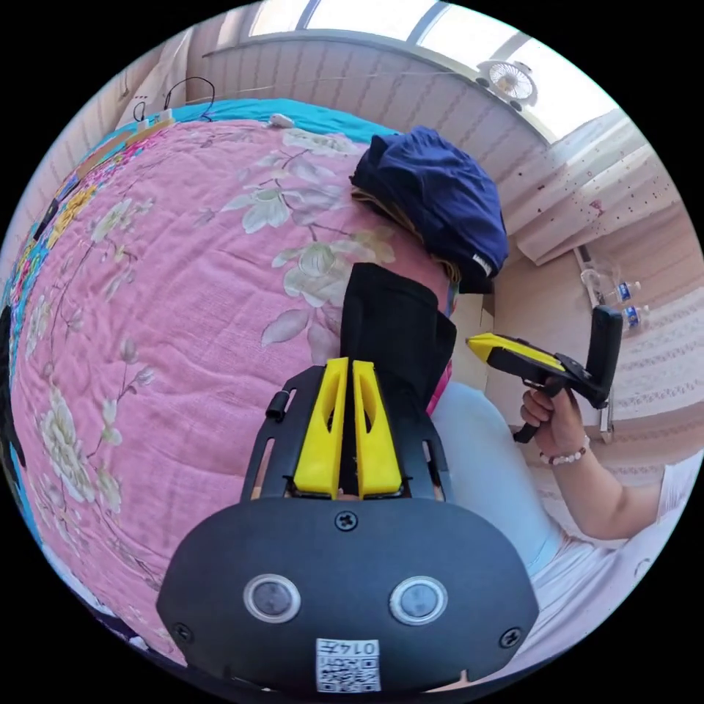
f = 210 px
Between the spot at pixel (457, 414) and the spot at pixel (207, 337), the greater distance from the camera belongs to the spot at pixel (457, 414).
The spot at pixel (319, 252) lies at roughly 8.6 inches from the camera.
From where the picture was taken, the spot at pixel (457, 254) is about 8.4 inches away.
The spot at pixel (215, 371) lies at roughly 6.5 inches from the camera.
In this image, the depth of the spot at pixel (215, 450) is roughly 6.0 inches.
